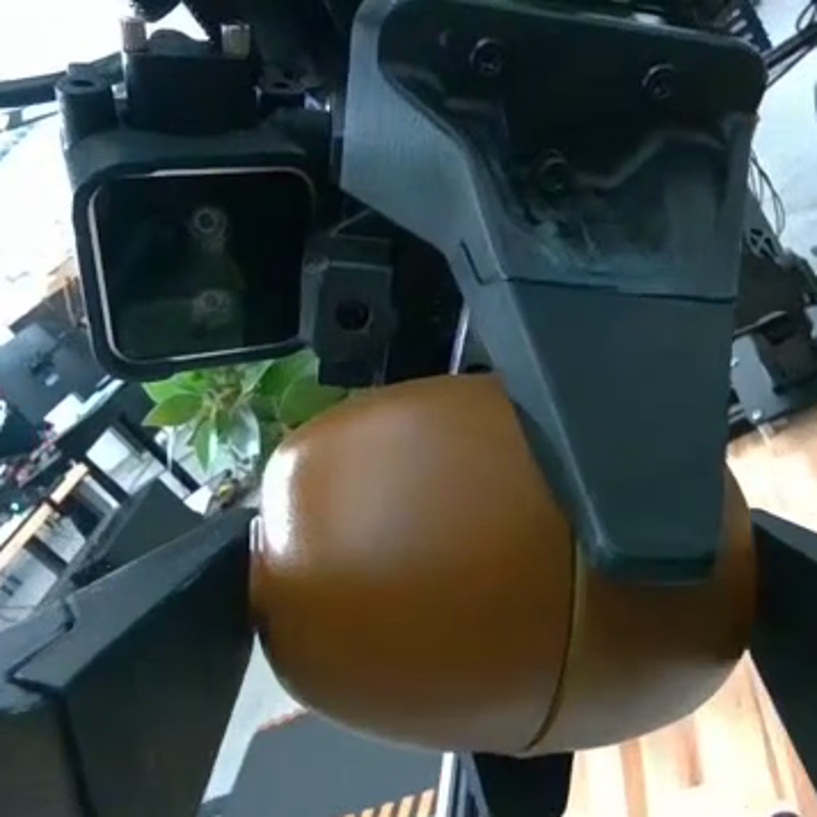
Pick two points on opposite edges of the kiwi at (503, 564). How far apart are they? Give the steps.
Actual size ≈ 4.0 cm
Endpoints: (491, 752), (514, 408)
Size in pixels = sqrt((514 - 491)^2 + (752 - 408)^2) = 345 px
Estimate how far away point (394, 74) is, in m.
0.096
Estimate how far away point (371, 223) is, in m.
0.139
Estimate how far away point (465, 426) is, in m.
0.082
